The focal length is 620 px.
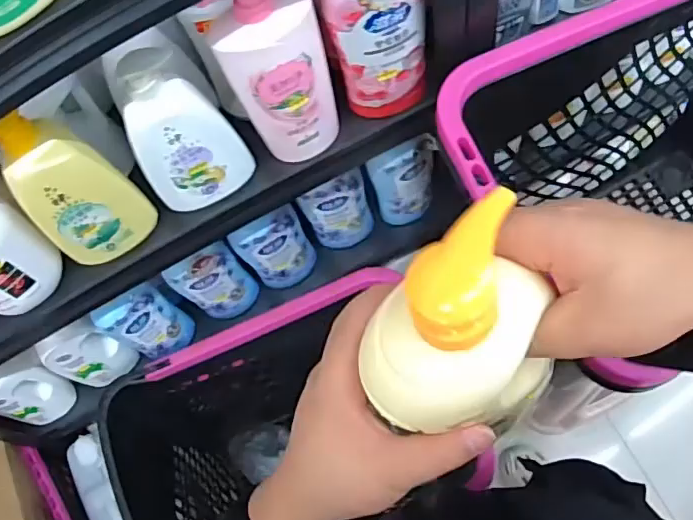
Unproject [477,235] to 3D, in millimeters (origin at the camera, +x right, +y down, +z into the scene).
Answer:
(48, -9, 224)

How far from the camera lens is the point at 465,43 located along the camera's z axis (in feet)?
2.029

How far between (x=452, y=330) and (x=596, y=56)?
0.587 m

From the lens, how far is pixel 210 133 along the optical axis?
605 mm

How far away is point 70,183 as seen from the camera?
56.2 centimetres

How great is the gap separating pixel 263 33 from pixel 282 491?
1.253 ft

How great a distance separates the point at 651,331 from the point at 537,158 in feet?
2.027

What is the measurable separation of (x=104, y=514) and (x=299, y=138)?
2.485 feet

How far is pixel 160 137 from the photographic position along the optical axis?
0.573 metres

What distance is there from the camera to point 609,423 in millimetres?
1245

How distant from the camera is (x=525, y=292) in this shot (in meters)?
0.262

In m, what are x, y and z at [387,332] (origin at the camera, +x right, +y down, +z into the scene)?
(0.018, 0.031, 0.268)

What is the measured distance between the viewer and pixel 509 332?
25.8 centimetres

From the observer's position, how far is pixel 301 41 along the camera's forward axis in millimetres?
545

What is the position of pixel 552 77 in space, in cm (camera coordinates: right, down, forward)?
(24.7, -22.0, 69.2)

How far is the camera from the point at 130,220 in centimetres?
65.7
